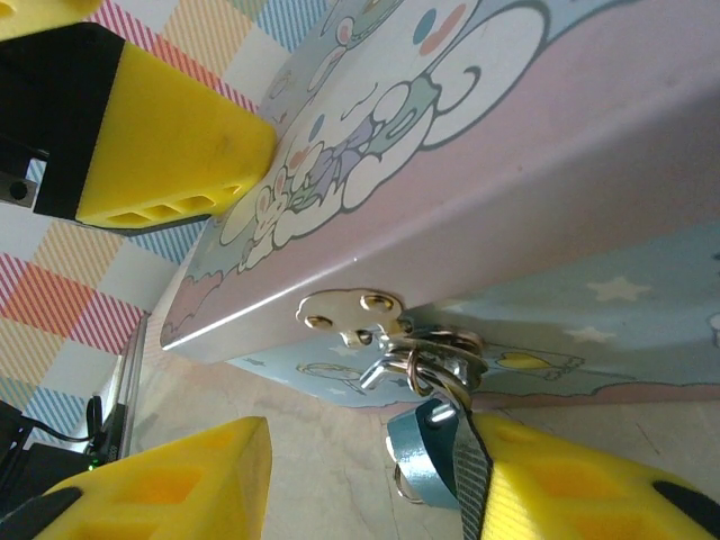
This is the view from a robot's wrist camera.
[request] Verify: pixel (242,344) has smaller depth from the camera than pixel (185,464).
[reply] no
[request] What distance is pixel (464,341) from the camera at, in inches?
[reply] Depth: 3.1 in.
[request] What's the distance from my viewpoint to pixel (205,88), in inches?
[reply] About 5.0 in.
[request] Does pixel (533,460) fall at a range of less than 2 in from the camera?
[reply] no
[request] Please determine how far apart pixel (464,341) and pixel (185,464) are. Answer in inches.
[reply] approx 2.0 in
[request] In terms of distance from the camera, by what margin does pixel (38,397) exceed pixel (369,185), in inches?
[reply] 23.1 in.
